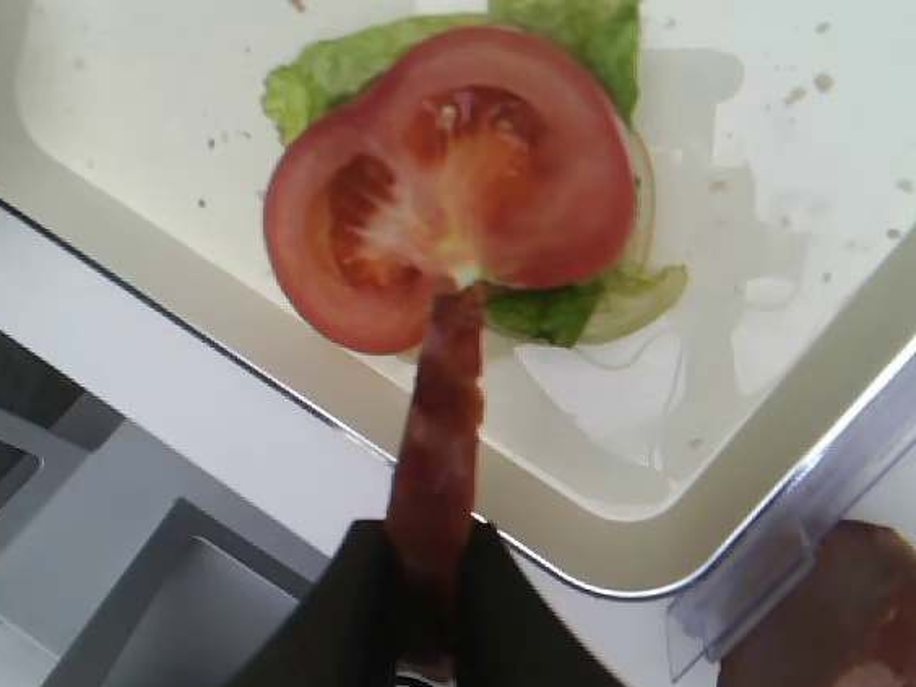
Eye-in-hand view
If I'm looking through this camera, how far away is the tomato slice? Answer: 7.1 inches
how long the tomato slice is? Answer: 3.6 inches
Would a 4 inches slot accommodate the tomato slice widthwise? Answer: Yes
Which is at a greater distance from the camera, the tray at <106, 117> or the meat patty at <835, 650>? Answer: The tray
